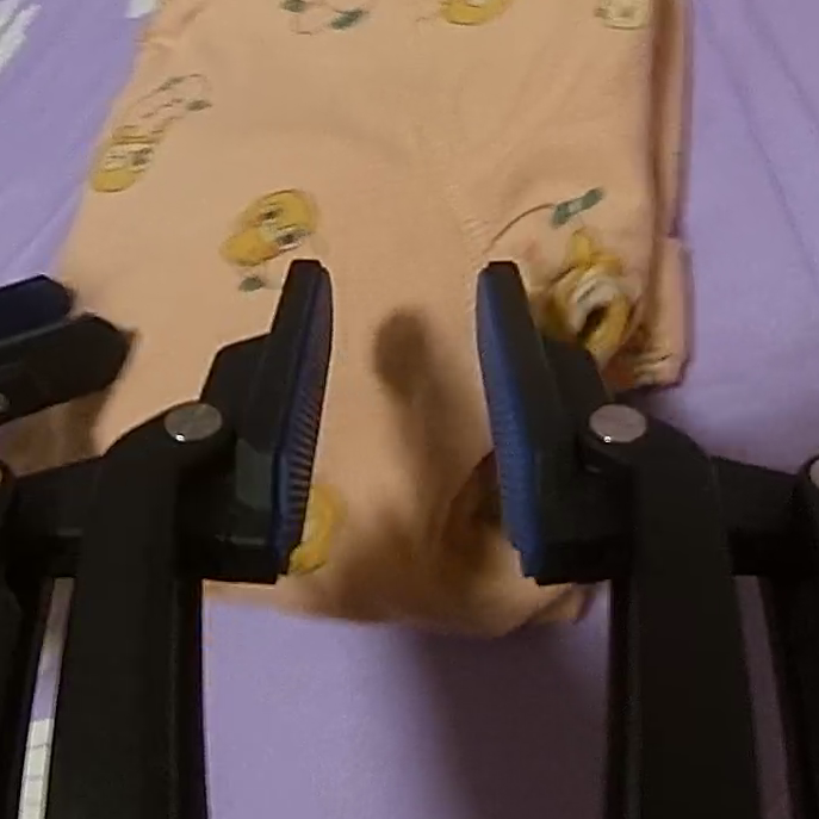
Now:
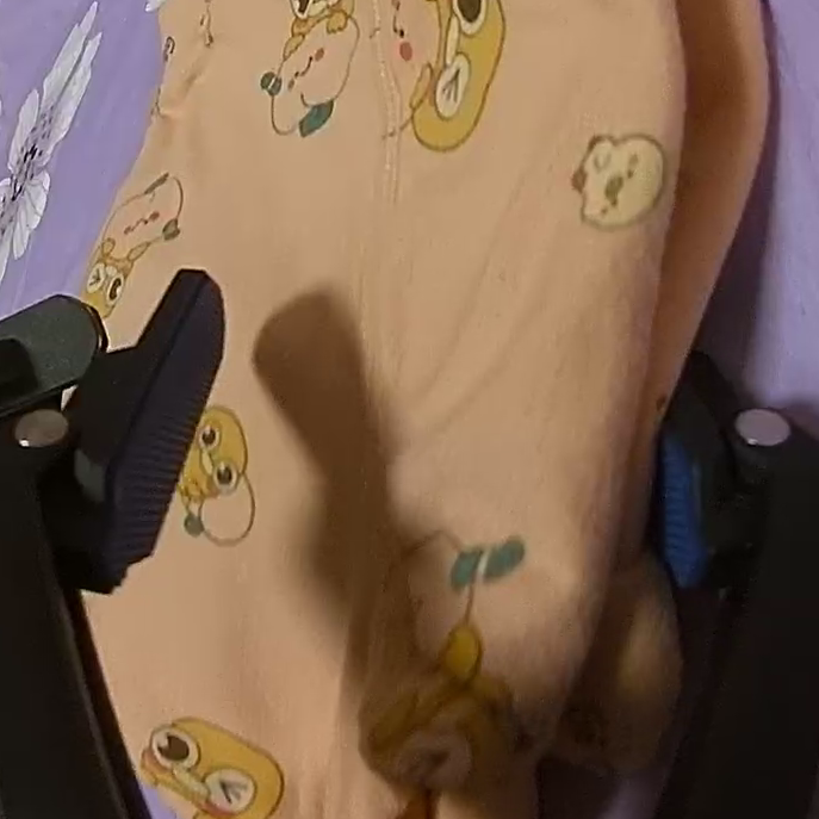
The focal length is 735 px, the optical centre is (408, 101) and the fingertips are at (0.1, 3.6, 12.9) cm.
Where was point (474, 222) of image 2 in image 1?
[517, 57]
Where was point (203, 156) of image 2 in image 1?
[219, 59]
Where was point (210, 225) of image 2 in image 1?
[242, 100]
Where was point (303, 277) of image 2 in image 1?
[349, 109]
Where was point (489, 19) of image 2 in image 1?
out of view
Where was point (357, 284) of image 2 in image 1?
[406, 101]
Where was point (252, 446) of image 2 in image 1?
[317, 209]
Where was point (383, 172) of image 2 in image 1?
[419, 41]
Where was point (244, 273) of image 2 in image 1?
[290, 120]
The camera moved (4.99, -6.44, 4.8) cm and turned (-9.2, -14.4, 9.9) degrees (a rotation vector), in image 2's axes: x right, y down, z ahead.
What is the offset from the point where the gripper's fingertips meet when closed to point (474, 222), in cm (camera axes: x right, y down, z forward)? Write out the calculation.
In image 1: (517, 57)
Lens distortion: small
Without the rotation = (517, 57) rotated by (9.2, 14.4, -9.9) degrees = (701, -109)
Shift in y = -109 - 222 = -331 px
Pixels from centre = -109 - 101 = -210 px
Depth = (focal length * move down - pixels from centre * move ahead) / shift = (735 * (-6.44) - (-210) * 4.8) / (-331) = (-4733.4 - (-1008)) / (-331) = -3725.4 / (-331) = 11.3 cm
Right of the camera = (x - centre x) * depth / focal length = (474 - 408) * 11.3 / 735 = 1.0 cm
Down from the camera = (y - centre y) * depth / focal length = (222 - 101) * 11.3 / 735 = 1.9 cm
Offset = (right, down, depth) - fingertips = (1.0, 1.9, 11.3) - (0.1, 3.6, 12.9) = (0.9, -1.7, -1.6) cm
Would closing now pinch that exact spot? no
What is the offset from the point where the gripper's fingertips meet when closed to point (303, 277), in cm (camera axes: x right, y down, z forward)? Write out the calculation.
In image 1: (349, 109)
Lens distortion: small
Without the rotation = (349, 109) rotated by (9.2, 14.4, -9.9) degrees = (527, -16)
Shift in y = -16 - 277 = -293 px
Pixels from centre = -16 - 101 = -117 px
Depth = (focal length * move down - pixels from centre * move ahead) / shift = (735 * (-6.44) - (-117) * 4.8) / (-293) = (-4733.4 - (-561.6)) / (-293) = -4171.8 / (-293) = 14.2 cm
Right of the camera = (x - centre x) * depth / focal length = (303 - 408) * 14.2 / 735 = -2.0 cm
Down from the camera = (y - centre y) * depth / focal length = (277 - 101) * 14.2 / 735 = 3.4 cm
Offset = (right, down, depth) - fingertips = (-2.0, 3.4, 14.2) - (0.1, 3.6, 12.9) = (-2.1, -0.2, 1.3) cm
Would closing now pinch that exact spot? maybe
